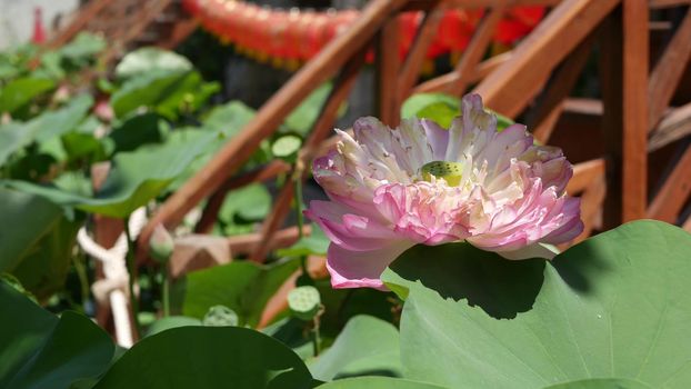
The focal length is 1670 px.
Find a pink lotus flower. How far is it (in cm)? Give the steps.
Position in the image: (439, 192)
Endpoints: (310, 203), (570, 177)
Span in pixels = sqrt((570 - 310)^2 + (203 - 177)^2) = 261 px
Actual span ≈ 18.6 cm
Depth = focal length * actual span / span in pixels = 1670 * 18.6 / 261 = 119.0 cm
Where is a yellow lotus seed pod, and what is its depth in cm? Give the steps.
Position in the image: (443, 171)
Endpoints: (421, 169), (462, 175)
Span in pixels = sqrt((462 - 421)^2 + (175 - 169)^2) = 41 px
Actual span ≈ 3.0 cm
Depth = focal length * actual span / span in pixels = 1670 * 3.0 / 41 = 122.2 cm
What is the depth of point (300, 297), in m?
1.47
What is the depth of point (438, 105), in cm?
166.1
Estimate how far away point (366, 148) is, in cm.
120.9
